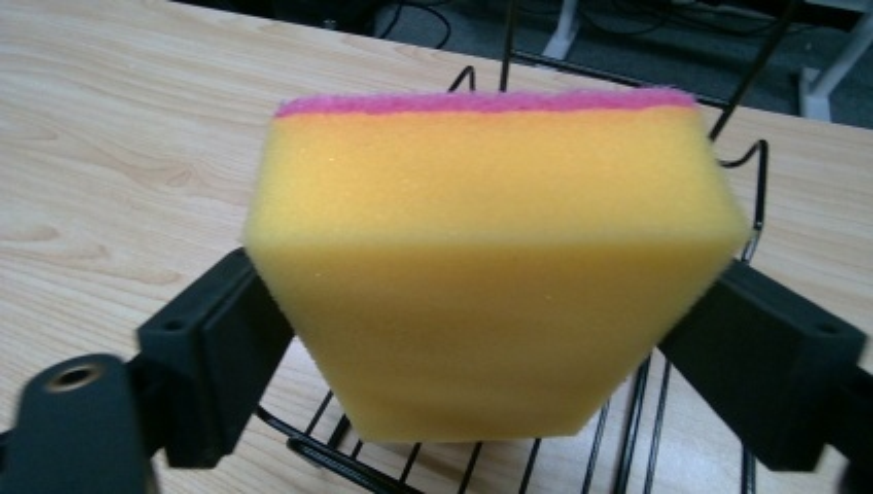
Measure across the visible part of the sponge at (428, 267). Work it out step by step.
True size: about 5.6 cm
Edges: (261, 271), (728, 260)
Size in pixels = sqrt((728 - 261)^2 + (271 - 260)^2) = 467 px
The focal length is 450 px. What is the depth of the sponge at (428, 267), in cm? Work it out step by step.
Distance from the camera = focal length * true size / size in pixels = 450 * 5.6 / 467 = 5.4 cm
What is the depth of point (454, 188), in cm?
6.2
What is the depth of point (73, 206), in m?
0.257
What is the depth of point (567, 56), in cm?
148.3
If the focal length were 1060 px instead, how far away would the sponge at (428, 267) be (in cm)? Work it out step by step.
Distance from the camera = focal length * true size / size in pixels = 1060 * 5.6 / 467 = 12.7 cm
